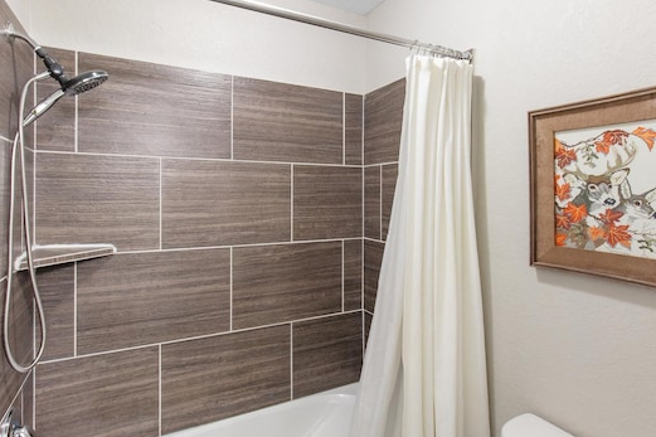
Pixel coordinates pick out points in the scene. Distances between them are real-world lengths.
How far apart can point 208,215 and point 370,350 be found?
907mm

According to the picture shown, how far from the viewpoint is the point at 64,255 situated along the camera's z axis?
1.27 meters

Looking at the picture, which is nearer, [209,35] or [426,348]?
[426,348]

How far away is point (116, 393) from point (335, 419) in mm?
1013

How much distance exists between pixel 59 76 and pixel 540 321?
175cm

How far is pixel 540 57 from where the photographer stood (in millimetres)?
1134

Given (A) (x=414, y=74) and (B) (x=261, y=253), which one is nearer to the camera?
(A) (x=414, y=74)

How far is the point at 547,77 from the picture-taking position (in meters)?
1.12

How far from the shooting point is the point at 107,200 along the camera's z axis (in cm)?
146

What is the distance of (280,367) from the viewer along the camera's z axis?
1.82 m

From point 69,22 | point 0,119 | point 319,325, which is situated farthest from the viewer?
point 319,325

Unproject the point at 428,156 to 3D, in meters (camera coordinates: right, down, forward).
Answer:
(0.36, -0.22, 1.25)

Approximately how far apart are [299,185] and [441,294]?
2.93ft

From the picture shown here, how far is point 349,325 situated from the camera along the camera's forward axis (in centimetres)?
199

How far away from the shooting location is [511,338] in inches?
49.6

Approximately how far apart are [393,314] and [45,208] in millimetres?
1351

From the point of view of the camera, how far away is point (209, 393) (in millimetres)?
1672

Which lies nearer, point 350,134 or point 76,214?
point 76,214

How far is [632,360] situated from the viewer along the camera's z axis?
0.95 m

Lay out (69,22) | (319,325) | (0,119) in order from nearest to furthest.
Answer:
(0,119) → (69,22) → (319,325)

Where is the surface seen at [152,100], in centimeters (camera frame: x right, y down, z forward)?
(-74, -50, 152)

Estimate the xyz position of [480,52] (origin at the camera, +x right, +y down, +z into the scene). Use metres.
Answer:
(0.58, -0.63, 1.33)

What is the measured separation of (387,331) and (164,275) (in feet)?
3.17
